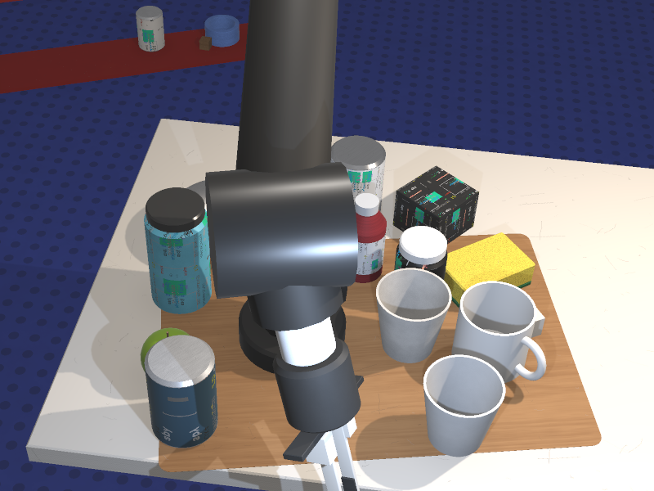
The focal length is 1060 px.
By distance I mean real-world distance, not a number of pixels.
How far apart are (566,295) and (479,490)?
0.34 m

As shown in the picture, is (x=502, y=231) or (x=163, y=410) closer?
(x=163, y=410)

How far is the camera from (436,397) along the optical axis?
119.0cm

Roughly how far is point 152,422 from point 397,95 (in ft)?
6.25

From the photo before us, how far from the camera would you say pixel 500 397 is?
3.727ft

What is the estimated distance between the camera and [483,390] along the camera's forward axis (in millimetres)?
1180

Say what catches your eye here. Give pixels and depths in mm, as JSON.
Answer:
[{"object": "sponge", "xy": [487, 265], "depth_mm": 1352}, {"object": "mug", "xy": [499, 317], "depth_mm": 1297}, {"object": "bottle", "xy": [369, 237], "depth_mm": 1321}, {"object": "can", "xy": [181, 390], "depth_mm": 1099}]

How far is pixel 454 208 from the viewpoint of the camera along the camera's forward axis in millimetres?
1394

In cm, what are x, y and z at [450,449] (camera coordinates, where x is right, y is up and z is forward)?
(13.5, -22.4, 116.4)

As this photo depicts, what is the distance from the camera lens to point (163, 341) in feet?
3.73

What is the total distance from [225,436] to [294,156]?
468mm

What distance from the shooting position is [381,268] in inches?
54.24

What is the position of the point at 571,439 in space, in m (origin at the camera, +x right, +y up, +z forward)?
(0.275, -0.218, 1.198)

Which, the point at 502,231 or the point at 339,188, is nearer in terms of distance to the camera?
the point at 339,188

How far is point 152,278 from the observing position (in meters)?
1.29

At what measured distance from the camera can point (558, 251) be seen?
143.2 centimetres

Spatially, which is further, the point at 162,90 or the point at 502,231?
the point at 162,90

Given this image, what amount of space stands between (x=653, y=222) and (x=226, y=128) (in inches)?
25.16
